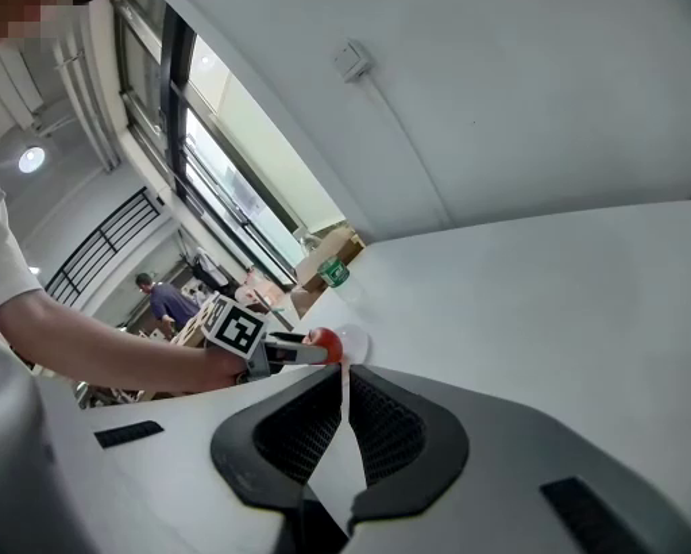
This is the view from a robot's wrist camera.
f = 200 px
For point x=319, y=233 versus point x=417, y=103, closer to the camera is point x=417, y=103.
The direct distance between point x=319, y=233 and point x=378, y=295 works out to one hundred twenty centimetres.
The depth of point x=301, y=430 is seven centimetres.
